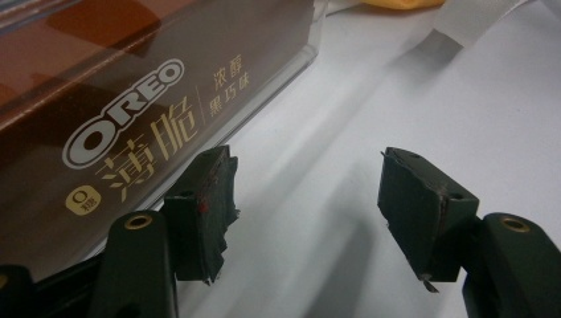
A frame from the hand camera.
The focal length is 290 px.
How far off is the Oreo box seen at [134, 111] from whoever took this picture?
3.2 inches.
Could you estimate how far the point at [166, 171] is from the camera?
4.2 inches.
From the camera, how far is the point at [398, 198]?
3.1 inches.
